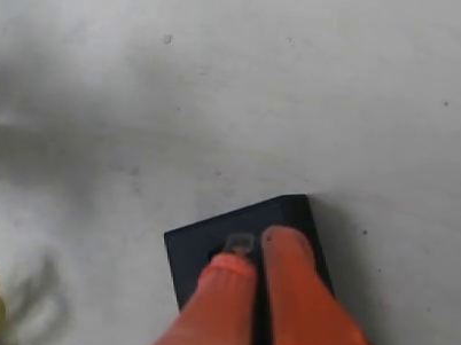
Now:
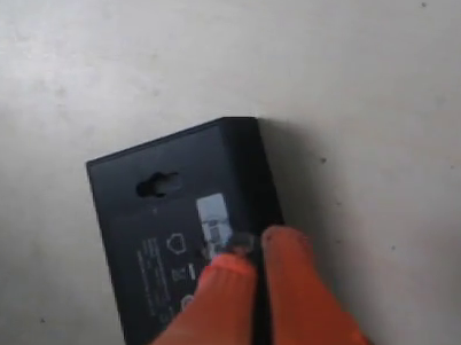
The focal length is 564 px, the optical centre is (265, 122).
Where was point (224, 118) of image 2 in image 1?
[282, 196]
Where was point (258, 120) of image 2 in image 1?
[309, 198]
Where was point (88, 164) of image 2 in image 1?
[166, 235]
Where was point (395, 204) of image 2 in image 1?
[428, 271]
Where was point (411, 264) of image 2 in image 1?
[443, 323]
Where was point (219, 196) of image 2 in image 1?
hidden
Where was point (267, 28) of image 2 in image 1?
[315, 121]
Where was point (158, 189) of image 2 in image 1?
hidden
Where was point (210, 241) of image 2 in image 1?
hidden
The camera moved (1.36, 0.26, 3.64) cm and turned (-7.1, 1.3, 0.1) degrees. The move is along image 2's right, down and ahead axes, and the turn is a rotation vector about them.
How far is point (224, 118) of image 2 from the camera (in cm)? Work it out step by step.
Match in image 1: (282, 196)
Lens distortion: small
With the camera's turn undone = (282, 196) rotated by (7.1, -1.3, -0.1) degrees = (269, 126)
Disparity in x = 269 - 224 = 45 px
Pixels from centre = 269 - 265 = 4 px
Depth = (focal length · move right - pixels from centre · move ahead) / disparity = (564 · 1.36 - 4 · 3.64) / 45 = (767.04 - 14.56) / 45 = 752.48 / 45 = 16.7 cm
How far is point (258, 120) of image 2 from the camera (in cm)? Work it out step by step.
Match in image 1: (309, 198)
Lens distortion: small
With the camera's turn undone = (309, 198) rotated by (7.1, -1.3, -0.1) degrees = (296, 128)
Disparity in x = 296 - 258 = 38 px
Pixels from centre = 296 - 265 = 31 px
Depth = (focal length · move right - pixels from centre · move ahead) / disparity = (564 · 1.36 - 31 · 3.64) / 38 = (767.04 - 112.84) / 38 = 654.2 / 38 = 17.2 cm
